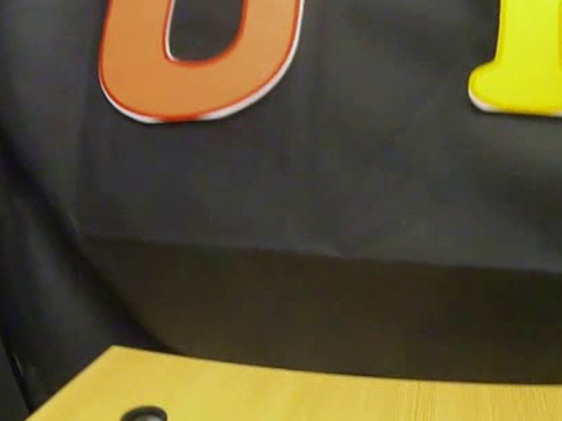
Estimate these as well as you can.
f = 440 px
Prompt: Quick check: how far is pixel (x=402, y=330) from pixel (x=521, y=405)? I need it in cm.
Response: ~15.2 cm

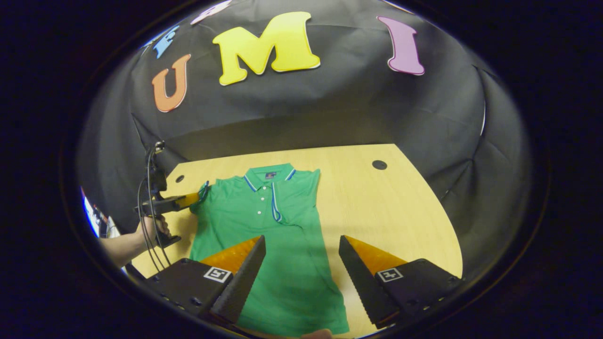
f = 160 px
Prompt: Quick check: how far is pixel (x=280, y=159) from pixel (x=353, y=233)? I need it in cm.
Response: ~40.1 cm

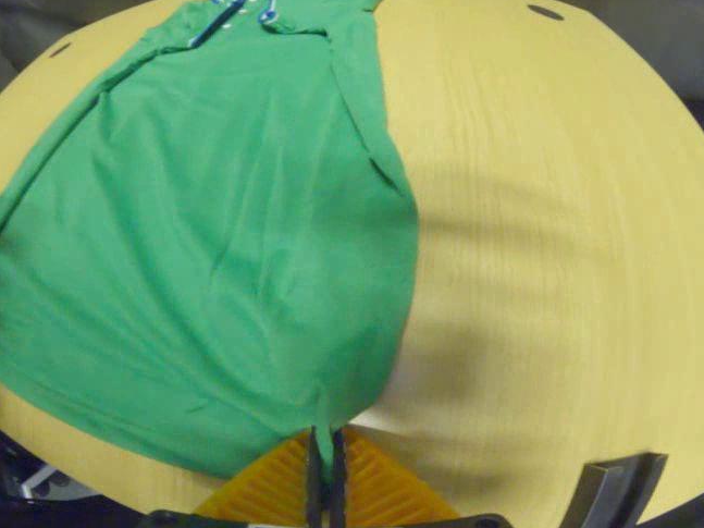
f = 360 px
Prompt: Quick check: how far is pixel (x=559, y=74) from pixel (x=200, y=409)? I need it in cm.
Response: ~39.4 cm

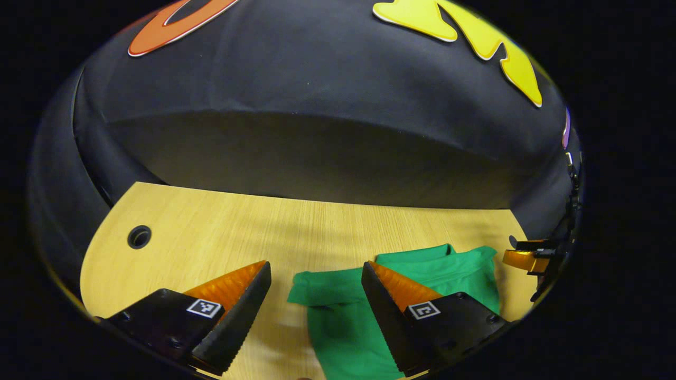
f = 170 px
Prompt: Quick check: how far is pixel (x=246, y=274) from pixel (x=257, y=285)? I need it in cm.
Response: ~1.4 cm

